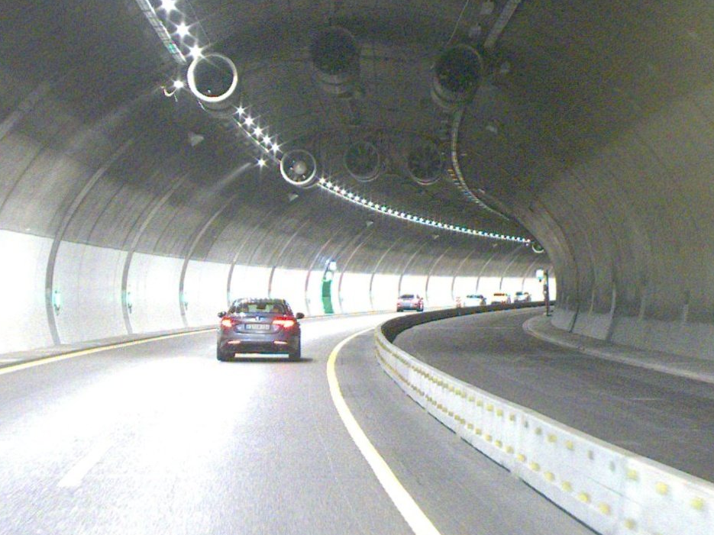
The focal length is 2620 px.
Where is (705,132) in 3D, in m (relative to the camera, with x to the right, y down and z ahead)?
(7.38, -2.84, 55.84)

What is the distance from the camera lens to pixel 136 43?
55.8 meters

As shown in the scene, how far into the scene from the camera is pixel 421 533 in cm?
1631

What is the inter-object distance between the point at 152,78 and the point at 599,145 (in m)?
16.7

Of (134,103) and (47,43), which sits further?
(134,103)

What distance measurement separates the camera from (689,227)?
66855 millimetres

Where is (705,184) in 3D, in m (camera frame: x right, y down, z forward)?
(8.02, -1.90, 60.68)

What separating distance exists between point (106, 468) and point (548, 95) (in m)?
50.5

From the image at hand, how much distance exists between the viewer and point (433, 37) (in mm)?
66275

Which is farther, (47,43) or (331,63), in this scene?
(331,63)

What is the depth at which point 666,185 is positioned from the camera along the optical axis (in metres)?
67.6

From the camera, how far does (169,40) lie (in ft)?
191

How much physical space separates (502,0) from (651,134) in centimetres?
832

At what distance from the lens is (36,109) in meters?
53.8

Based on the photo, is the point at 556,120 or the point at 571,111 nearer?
the point at 571,111

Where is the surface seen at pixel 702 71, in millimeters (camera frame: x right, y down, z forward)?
(6561, -3691, 50057)

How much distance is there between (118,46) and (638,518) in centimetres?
4009

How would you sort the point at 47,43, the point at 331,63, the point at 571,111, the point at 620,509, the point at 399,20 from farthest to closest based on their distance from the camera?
the point at 331,63 > the point at 571,111 > the point at 399,20 > the point at 47,43 > the point at 620,509

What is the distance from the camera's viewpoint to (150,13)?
52.6 meters

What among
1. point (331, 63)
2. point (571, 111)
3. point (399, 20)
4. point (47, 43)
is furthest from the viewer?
point (331, 63)

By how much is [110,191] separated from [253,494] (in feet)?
186

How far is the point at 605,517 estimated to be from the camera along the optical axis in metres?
17.0

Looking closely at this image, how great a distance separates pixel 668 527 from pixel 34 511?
196 inches
